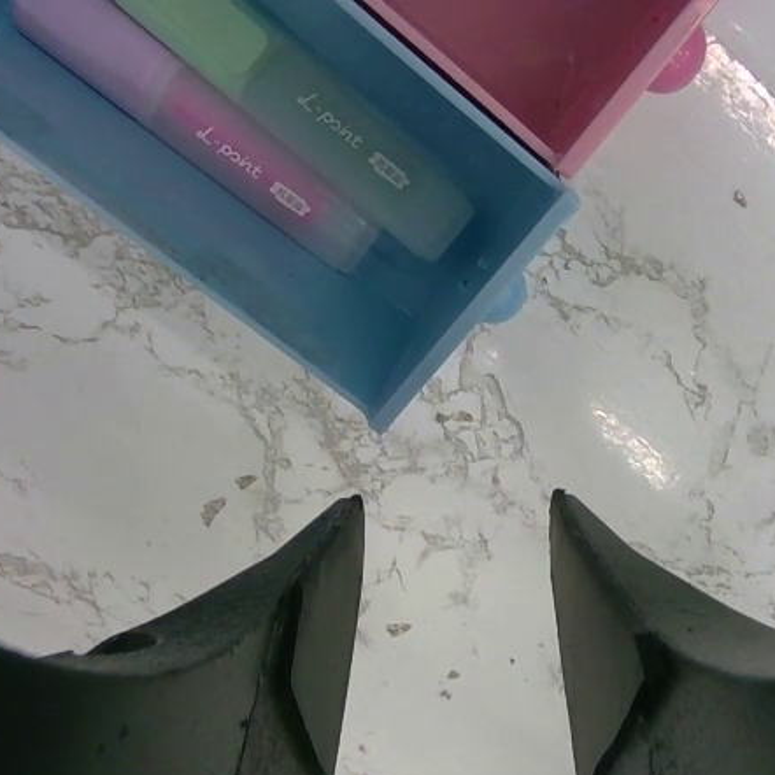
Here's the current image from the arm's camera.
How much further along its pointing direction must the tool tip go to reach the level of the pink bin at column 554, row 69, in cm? Still 13.0 cm.
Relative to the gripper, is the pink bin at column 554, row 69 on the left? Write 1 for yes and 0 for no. 0
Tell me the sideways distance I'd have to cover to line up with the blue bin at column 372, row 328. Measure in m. Estimate: 0.025 m to the left.
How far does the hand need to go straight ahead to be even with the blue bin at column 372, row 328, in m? Something like 0.071 m.
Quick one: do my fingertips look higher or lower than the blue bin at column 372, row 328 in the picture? The fingertips are lower in the picture.
